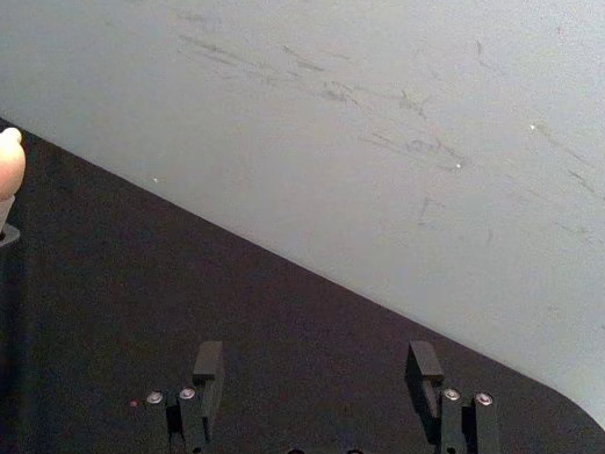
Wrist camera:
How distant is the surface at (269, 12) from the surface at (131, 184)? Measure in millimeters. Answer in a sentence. The distance of the surface at (131, 184) from the surface at (269, 12) is about 214 mm.
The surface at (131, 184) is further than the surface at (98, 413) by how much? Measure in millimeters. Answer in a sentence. Along the optical axis, the surface at (131, 184) is offset behind the surface at (98, 413) by 182 mm.
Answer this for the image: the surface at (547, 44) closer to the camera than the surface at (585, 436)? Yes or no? yes
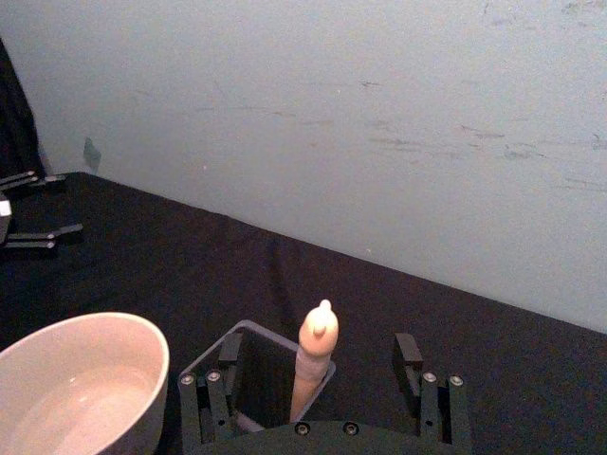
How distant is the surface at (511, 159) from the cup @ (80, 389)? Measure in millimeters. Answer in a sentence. The distance of the cup @ (80, 389) from the surface at (511, 159) is about 435 mm.
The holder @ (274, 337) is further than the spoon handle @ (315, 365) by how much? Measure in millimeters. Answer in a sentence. Along the optical axis, the holder @ (274, 337) is offset behind the spoon handle @ (315, 365) by 37 mm.
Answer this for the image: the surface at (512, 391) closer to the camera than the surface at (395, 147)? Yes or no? yes
